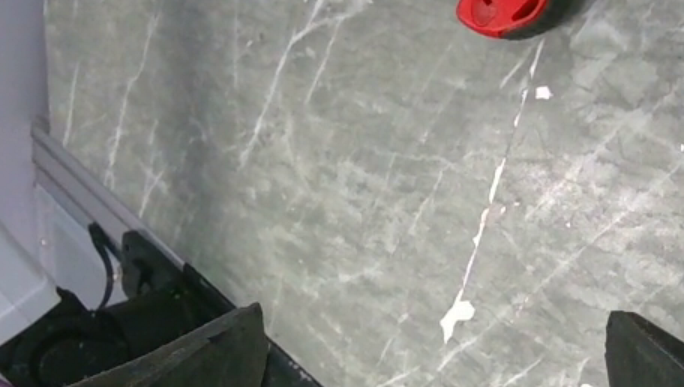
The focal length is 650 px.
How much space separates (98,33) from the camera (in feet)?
1.93

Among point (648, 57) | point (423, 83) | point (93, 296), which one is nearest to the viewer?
point (648, 57)

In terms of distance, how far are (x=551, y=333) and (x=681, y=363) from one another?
220 mm

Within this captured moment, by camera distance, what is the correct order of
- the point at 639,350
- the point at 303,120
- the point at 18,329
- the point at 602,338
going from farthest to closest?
the point at 18,329 → the point at 303,120 → the point at 602,338 → the point at 639,350

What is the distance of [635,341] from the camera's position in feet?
0.37

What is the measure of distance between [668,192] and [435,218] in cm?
12.9

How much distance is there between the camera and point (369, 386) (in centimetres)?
41.8

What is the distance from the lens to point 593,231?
0.28m

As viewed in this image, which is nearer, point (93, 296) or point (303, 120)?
point (303, 120)

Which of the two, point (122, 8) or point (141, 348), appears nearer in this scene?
point (141, 348)

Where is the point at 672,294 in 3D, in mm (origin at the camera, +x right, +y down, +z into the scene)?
(139, 42, 253)

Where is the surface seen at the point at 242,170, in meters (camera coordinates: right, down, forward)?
(-0.066, -0.015, 0.475)

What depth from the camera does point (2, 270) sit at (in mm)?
447

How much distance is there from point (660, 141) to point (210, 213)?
35.3 cm

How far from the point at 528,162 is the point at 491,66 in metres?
0.05

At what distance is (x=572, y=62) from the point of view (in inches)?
10.63

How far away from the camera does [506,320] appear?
0.32 meters

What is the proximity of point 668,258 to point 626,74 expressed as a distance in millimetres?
79

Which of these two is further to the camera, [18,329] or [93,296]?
[93,296]

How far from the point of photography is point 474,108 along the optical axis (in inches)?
12.34

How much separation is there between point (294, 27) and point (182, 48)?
0.13 metres

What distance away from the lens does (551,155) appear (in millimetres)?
286

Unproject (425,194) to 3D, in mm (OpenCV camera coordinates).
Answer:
(45, 1, 349)
